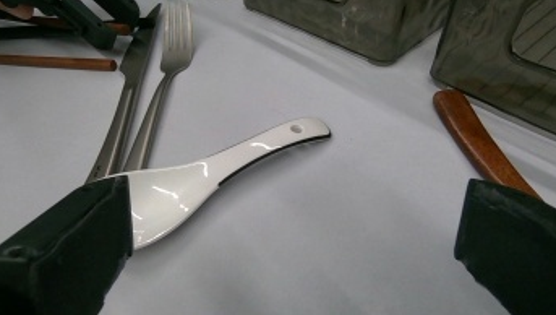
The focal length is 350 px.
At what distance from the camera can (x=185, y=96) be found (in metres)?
0.228

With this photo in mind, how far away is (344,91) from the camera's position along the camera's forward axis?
216 millimetres

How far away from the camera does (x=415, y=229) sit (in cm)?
15.2

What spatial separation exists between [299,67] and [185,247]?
5.52 inches

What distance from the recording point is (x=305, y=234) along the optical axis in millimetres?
155

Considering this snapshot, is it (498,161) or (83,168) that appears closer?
(498,161)

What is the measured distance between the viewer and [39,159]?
0.201m

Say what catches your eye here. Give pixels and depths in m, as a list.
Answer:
- reddish-brown wooden handle [482, 142]: 0.174 m

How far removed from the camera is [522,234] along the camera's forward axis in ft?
0.236

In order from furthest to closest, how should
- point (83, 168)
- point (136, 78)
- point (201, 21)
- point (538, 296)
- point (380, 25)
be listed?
1. point (201, 21)
2. point (136, 78)
3. point (380, 25)
4. point (83, 168)
5. point (538, 296)

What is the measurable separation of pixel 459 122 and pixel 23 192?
235 millimetres

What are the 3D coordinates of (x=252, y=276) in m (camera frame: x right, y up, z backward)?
(-0.011, -0.049, -0.144)

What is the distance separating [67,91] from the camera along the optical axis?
0.246m

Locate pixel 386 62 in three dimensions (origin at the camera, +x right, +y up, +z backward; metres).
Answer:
(0.068, 0.060, -0.226)

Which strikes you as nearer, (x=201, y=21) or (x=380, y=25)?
(x=380, y=25)

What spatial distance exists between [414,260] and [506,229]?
0.238ft

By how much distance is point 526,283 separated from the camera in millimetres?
72

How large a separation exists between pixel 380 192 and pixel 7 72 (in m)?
0.301
